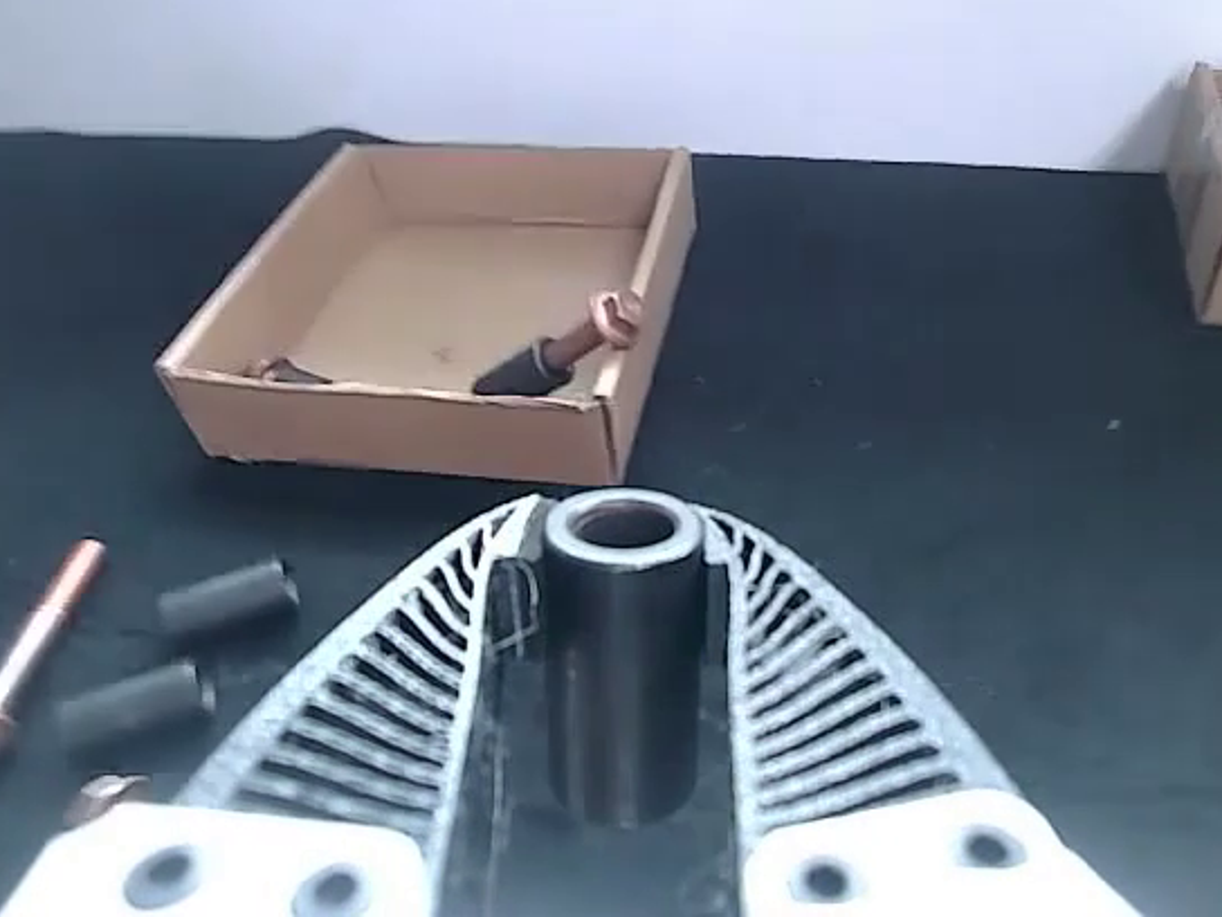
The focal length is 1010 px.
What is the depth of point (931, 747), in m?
0.09
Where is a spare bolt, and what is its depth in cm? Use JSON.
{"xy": [28, 659], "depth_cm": 28.0}
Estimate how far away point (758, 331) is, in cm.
38.1
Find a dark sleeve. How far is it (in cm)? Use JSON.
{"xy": [623, 673], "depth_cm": 11.6}
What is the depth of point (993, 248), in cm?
41.1
